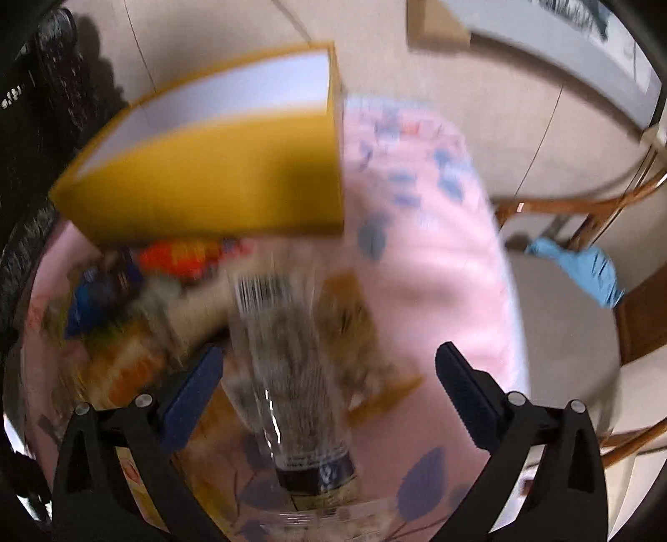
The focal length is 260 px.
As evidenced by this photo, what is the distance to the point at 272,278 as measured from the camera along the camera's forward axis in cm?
14.0

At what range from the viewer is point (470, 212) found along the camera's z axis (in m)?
0.22

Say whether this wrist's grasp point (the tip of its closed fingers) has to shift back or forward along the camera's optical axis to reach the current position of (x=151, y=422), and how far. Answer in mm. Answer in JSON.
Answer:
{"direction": "back", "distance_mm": 77}

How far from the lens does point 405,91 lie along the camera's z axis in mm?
344

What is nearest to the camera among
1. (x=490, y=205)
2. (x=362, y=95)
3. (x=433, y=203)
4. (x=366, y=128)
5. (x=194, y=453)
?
(x=194, y=453)

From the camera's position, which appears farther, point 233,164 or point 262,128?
point 233,164

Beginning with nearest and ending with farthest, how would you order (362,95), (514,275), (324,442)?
1. (324,442)
2. (362,95)
3. (514,275)

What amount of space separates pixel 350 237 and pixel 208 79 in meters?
0.31

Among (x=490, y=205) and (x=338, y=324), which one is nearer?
(x=338, y=324)

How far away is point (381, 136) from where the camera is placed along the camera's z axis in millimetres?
293

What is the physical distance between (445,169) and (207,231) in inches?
10.05

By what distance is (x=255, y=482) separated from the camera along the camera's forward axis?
12.7cm

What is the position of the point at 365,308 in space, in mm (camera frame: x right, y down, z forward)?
(22, 22, 162)

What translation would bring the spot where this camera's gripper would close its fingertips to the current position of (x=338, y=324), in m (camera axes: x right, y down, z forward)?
(0.003, -0.004, 0.029)

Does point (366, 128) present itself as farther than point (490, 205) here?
No

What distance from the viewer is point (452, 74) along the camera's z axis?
11.61 inches

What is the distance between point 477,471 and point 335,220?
218 millimetres

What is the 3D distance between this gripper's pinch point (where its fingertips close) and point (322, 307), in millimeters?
39

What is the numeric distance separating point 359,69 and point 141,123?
367mm

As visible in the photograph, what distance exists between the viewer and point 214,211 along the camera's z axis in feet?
0.60

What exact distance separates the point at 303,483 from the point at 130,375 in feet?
0.42

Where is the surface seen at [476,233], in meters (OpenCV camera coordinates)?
(0.133, -0.036, 0.207)

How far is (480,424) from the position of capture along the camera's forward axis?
0.208 ft

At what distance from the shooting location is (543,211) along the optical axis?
0.38 meters

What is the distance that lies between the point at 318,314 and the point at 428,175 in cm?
19.3

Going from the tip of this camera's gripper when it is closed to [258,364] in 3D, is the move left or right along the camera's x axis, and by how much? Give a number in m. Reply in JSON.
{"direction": "left", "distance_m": 0.040}

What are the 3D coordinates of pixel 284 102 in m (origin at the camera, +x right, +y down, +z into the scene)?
(-0.064, -0.238, 0.297)
